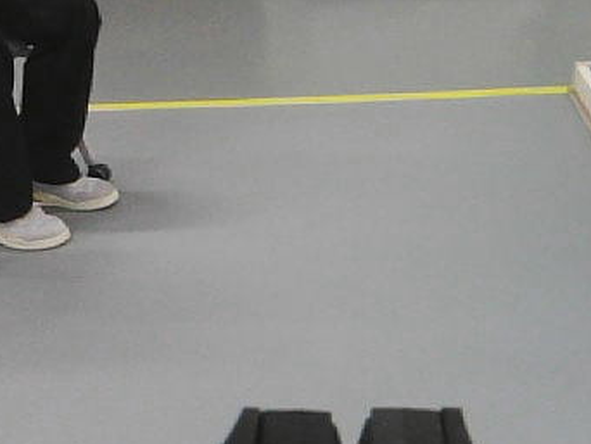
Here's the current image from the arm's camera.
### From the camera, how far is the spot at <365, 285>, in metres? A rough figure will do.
1.7 m.

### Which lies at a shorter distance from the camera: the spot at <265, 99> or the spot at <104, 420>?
The spot at <104, 420>.

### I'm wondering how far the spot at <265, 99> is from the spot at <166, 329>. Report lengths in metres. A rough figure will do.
1.2 m.

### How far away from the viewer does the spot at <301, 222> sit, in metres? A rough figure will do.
2.0 m.

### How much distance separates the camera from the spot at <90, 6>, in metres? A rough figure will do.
1.9 m.

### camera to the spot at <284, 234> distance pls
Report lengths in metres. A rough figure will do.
1.9 m.

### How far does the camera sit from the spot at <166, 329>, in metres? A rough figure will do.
1.7 m.

